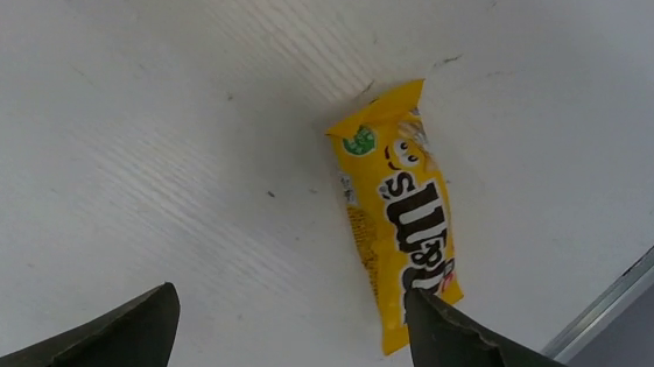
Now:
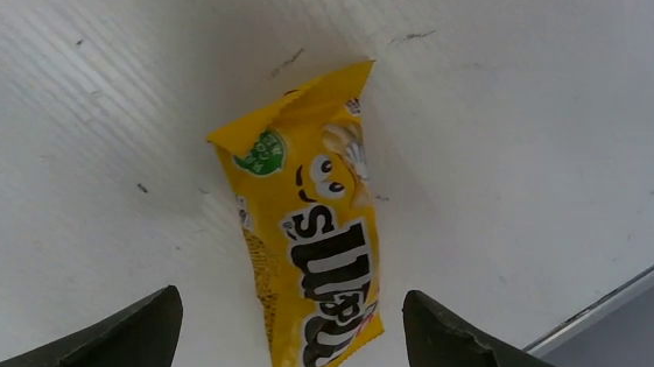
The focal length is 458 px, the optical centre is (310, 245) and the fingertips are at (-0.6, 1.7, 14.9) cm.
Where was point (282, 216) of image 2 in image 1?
[378, 182]
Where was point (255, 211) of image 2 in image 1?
[358, 185]
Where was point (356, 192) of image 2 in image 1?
[426, 162]
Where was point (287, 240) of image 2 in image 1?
[383, 201]
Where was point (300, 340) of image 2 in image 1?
[399, 289]
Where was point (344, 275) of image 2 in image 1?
[427, 223]
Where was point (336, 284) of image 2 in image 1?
[422, 232]
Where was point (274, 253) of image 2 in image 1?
[373, 219]
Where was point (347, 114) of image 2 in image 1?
[412, 116]
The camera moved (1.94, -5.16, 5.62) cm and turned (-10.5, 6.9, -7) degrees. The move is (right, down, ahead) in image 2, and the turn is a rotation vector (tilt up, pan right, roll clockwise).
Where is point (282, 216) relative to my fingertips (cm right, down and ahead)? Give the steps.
In image 1: (378, 182)
Lens distortion: small
Without the rotation = (378, 182) rotated by (10.5, -6.9, 7) degrees = (337, 100)
Disparity in y = 100 - 216 = -116 px
Pixels from centre = 100 - 245 = -145 px
Depth = (focal length × move down - pixels from centre × move ahead) / disparity = (458 × (-5.16) - (-145) × 5.62) / (-116) = (-2363.28 - (-814.9)) / (-116) = -1548.38 / (-116) = 13.3 cm
Right of the camera = (x - centre x) × depth / focal length = (282 - 310) × 13.3 / 458 = -0.8 cm
Down from the camera = (y - centre y) × depth / focal length = (216 - 245) × 13.3 / 458 = -0.8 cm
From the fingertips = (right, down, depth) - fingertips = (-0.8, -0.8, 13.3) - (-0.6, 1.7, 14.9) = (-0.2, -2.5, -1.6) cm
Would the fingertips close on that exact spot? no
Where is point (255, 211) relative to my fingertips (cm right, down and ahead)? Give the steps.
In image 1: (358, 185)
Lens distortion: small
Without the rotation = (358, 185) rotated by (10.5, -6.9, 7) degrees = (316, 101)
Disparity in y = 101 - 211 = -110 px
Pixels from centre = 101 - 245 = -144 px
Depth = (focal length × move down - pixels from centre × move ahead) / disparity = (458 × (-5.16) - (-144) × 5.62) / (-110) = (-2363.28 - (-809.28)) / (-110) = -1554 / (-110) = 14.1 cm
Right of the camera = (x - centre x) × depth / focal length = (255 - 310) × 14.1 / 458 = -1.7 cm
Down from the camera = (y - centre y) × depth / focal length = (211 - 245) × 14.1 / 458 = -1.0 cm
From the fingertips = (right, down, depth) - fingertips = (-1.7, -1.0, 14.1) - (-0.6, 1.7, 14.9) = (-1.1, -2.7, -0.8) cm
Would the fingertips close on that exact spot? no
